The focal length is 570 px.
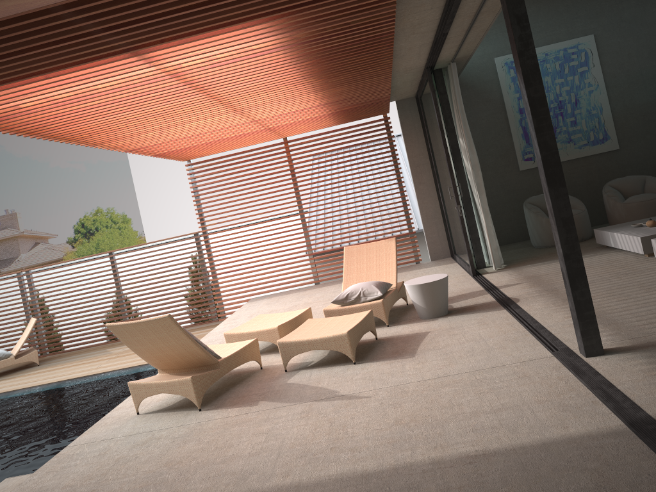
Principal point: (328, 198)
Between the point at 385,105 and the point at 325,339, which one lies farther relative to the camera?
the point at 385,105

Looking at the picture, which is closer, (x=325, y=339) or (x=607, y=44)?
(x=325, y=339)

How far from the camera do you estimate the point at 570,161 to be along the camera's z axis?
392 inches

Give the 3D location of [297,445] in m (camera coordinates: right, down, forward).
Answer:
(-0.19, 1.51, 3.45)

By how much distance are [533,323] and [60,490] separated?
3746mm

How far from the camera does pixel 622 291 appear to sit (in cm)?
524

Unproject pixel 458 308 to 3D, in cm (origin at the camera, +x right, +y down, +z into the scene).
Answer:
(141, 119, 611)

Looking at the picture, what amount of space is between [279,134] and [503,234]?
434cm

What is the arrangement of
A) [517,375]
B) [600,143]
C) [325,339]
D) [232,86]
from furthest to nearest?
[600,143] → [232,86] → [325,339] → [517,375]

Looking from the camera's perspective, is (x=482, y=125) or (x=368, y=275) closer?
(x=368, y=275)

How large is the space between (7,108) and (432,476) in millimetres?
4445

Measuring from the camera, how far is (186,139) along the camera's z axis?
8280 mm

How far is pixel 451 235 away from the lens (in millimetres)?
9538

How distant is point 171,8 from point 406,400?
2944mm

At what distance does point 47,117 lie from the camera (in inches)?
214

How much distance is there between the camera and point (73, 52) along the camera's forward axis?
388 cm

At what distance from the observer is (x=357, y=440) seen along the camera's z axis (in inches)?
131

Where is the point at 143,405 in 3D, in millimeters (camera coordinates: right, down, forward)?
(-1650, 1851, 5053)

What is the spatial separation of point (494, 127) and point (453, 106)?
79.6 inches

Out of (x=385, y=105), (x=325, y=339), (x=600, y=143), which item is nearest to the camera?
(x=325, y=339)

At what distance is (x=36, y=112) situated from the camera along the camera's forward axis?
510 cm

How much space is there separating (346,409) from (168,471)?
3.94 ft

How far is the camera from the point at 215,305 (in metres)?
11.5
